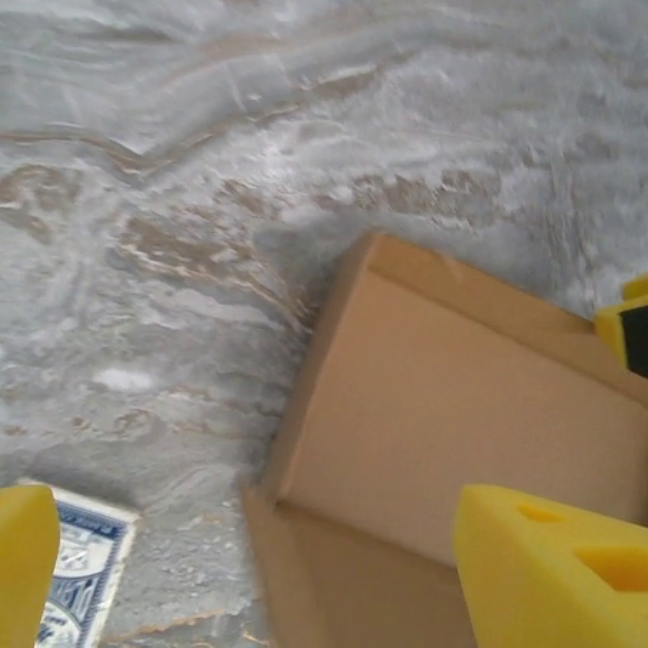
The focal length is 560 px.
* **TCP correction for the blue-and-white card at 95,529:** 81 millimeters to the left, 155 millimeters down
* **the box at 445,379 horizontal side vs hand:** right
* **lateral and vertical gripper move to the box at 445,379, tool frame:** 124 millimeters to the right, 128 millimeters down
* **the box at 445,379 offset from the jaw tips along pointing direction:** 239 millimeters
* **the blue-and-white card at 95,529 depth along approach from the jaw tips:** 139 millimeters
